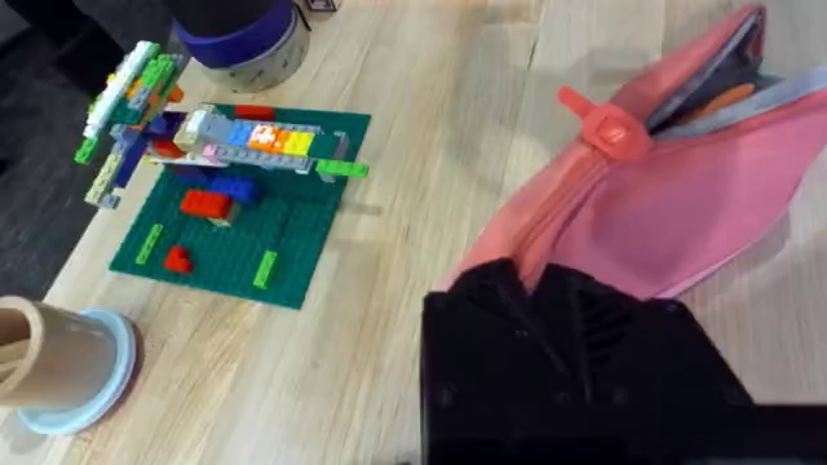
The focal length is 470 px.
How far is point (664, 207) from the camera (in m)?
0.205
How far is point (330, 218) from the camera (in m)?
0.327
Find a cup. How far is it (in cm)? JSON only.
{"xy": [58, 368], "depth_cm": 26.1}
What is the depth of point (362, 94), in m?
0.379
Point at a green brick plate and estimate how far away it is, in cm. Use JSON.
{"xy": [239, 207], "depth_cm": 34.1}
